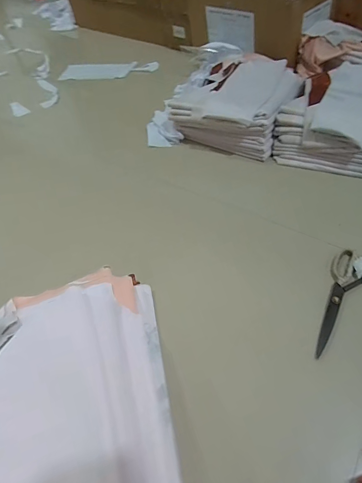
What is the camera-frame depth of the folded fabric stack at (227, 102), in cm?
97.3
